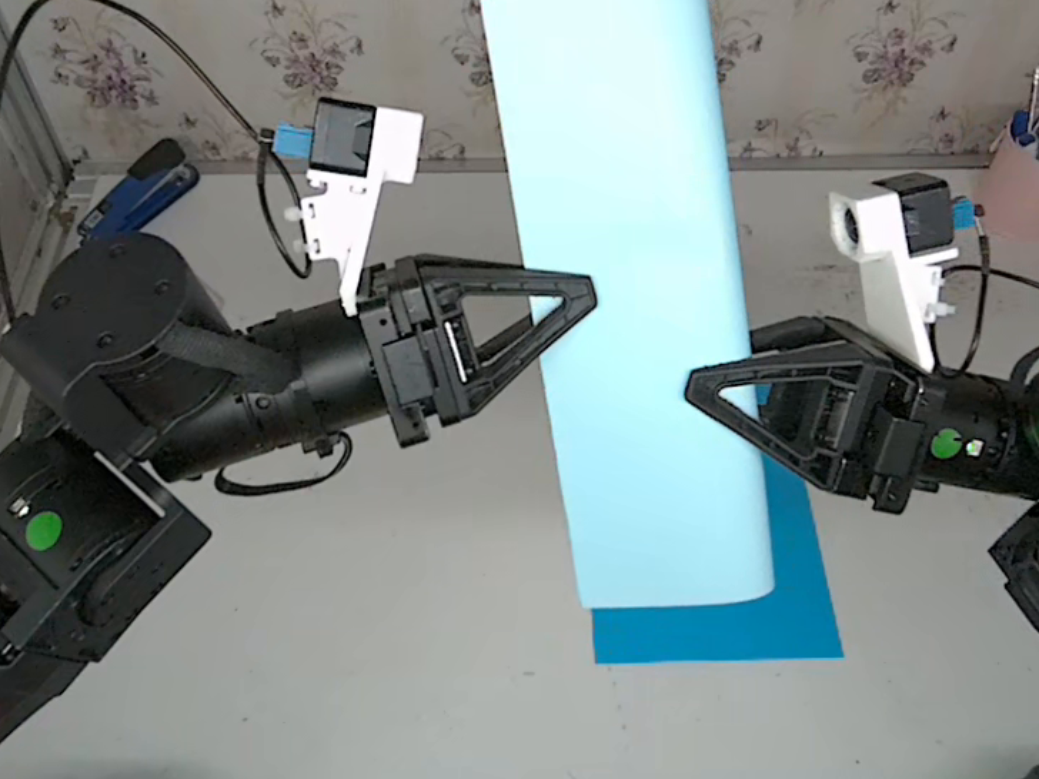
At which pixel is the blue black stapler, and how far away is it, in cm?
(151, 186), 116.3 cm
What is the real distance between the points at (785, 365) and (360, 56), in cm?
80.4
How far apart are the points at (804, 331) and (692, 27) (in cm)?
16.0
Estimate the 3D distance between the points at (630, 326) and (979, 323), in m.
0.157
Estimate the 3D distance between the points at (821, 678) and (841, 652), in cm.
3.1
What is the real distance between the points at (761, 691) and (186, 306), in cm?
65.6
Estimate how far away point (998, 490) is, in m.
0.507
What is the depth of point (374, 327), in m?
0.418
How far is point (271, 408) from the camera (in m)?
0.440
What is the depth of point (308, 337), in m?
0.446
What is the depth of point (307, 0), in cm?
110.8
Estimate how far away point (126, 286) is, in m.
0.384
